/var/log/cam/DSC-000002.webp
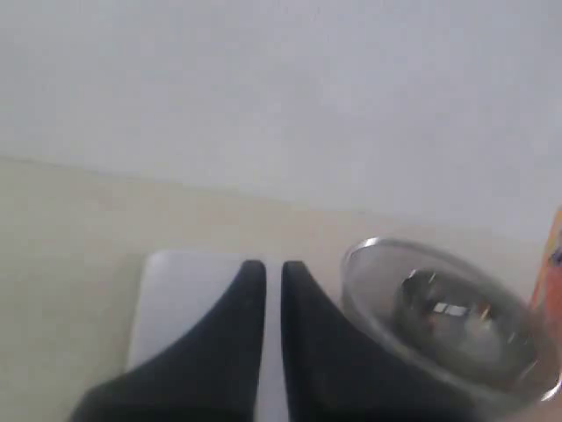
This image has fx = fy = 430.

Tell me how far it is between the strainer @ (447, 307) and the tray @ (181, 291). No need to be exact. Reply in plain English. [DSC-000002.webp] I'd say 0.29 meters.
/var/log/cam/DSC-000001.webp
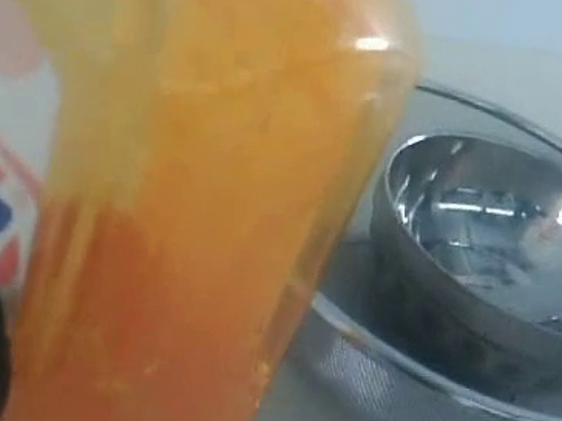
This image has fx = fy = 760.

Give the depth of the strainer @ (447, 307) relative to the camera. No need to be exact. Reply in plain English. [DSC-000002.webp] I'd say 0.49 meters.
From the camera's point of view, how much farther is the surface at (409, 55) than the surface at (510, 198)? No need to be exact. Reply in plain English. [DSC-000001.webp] About 0.24 meters.
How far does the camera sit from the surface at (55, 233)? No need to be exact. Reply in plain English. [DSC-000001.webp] The depth is 0.12 meters.
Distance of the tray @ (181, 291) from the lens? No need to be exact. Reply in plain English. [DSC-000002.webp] 0.46 meters, roughly.
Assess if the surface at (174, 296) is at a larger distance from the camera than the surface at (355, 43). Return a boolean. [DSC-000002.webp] false
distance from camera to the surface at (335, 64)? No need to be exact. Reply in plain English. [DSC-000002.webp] About 0.63 meters.
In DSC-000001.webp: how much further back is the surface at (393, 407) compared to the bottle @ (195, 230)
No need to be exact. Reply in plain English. Close to 0.12 meters.
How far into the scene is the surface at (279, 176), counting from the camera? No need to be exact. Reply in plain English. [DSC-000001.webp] It's about 0.13 meters away.
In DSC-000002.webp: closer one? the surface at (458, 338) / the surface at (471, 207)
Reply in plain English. The surface at (458, 338), I think.
